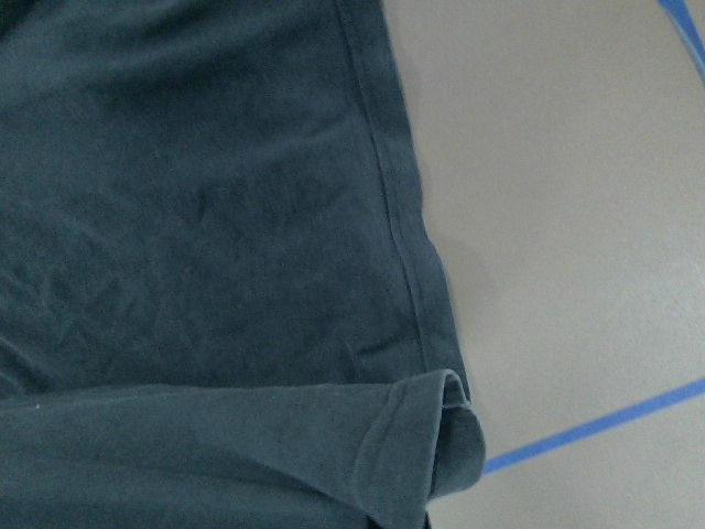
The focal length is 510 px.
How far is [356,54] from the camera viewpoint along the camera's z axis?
273 millimetres

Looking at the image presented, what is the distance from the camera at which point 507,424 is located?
32.4cm

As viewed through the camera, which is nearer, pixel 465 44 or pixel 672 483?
pixel 465 44

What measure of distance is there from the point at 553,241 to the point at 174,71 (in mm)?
232

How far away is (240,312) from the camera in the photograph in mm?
316

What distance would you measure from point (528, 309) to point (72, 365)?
31.0 cm

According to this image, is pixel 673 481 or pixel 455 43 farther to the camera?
pixel 673 481

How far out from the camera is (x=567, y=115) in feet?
0.864

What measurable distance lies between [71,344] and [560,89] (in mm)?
350

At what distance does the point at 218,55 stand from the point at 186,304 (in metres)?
0.151

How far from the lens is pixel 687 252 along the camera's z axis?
0.900 feet

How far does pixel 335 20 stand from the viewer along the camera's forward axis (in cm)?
27.0

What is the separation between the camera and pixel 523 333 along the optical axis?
299 mm

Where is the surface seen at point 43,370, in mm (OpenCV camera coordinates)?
(-222, 77, 363)

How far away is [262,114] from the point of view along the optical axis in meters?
0.287

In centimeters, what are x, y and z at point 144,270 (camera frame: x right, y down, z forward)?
(-13.5, 0.5, 32.9)

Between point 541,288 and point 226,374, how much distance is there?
19.7 centimetres

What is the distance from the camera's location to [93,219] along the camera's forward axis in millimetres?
324

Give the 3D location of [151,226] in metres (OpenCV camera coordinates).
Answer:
(-0.127, -0.023, 0.319)

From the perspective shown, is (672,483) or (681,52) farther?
(672,483)

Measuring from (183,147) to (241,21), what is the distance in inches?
3.08
